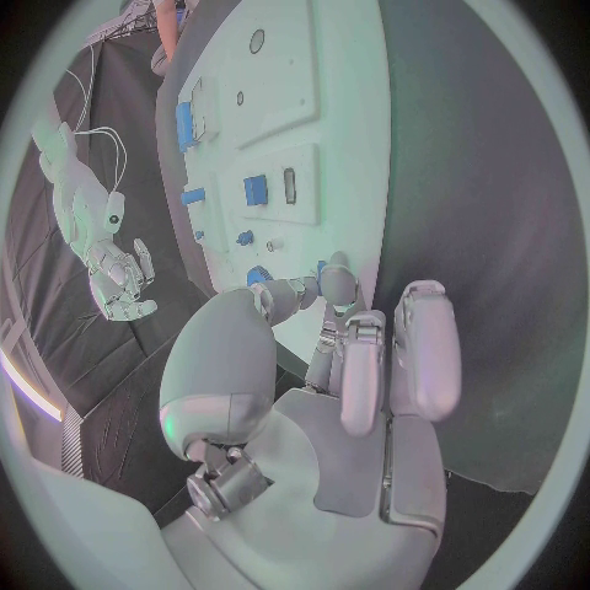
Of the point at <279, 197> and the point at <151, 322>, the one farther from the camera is the point at <151, 322>.
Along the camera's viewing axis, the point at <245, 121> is 124 mm out.
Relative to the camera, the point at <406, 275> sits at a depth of 106 mm.
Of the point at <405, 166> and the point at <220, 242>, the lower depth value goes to the point at <405, 166>.
